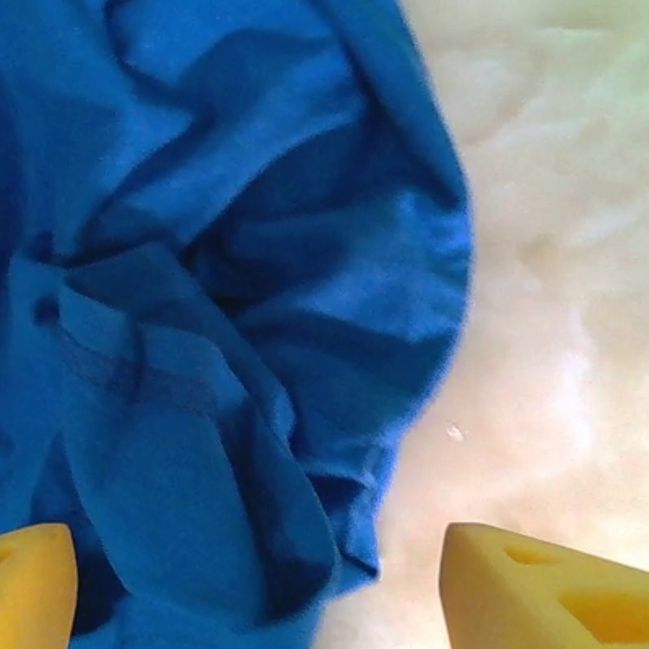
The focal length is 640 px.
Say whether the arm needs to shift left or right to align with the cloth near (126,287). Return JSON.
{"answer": "left"}
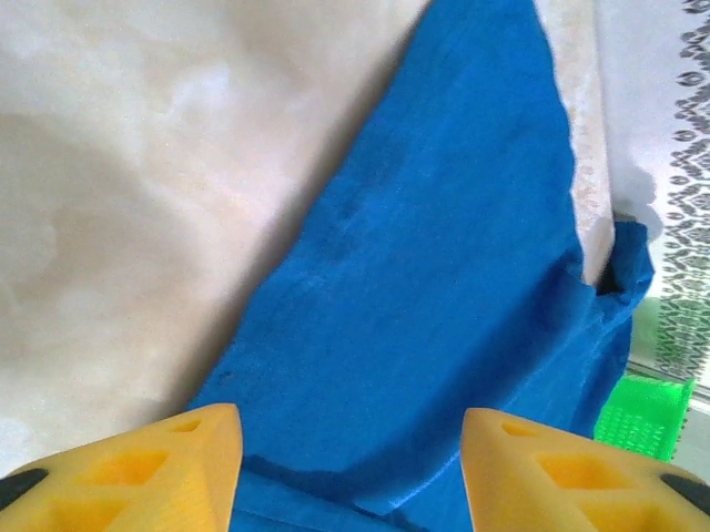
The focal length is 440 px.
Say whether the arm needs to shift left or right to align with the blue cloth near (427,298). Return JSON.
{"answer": "right"}
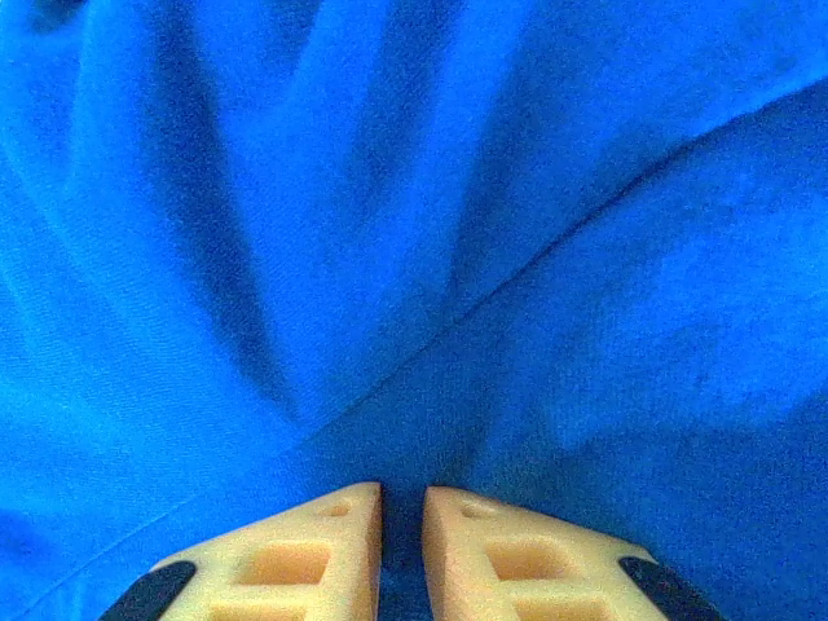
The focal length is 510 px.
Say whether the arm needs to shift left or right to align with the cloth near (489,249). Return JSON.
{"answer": "right"}
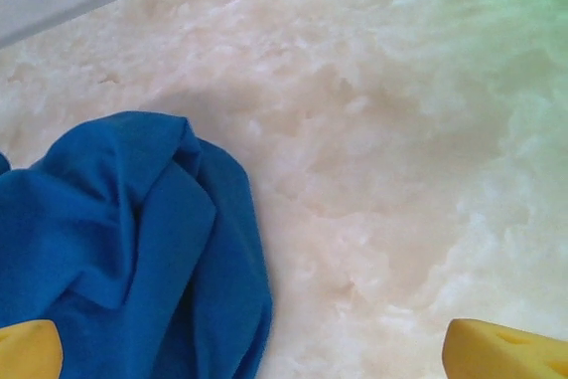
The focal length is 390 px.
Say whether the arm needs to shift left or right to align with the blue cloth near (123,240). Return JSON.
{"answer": "left"}
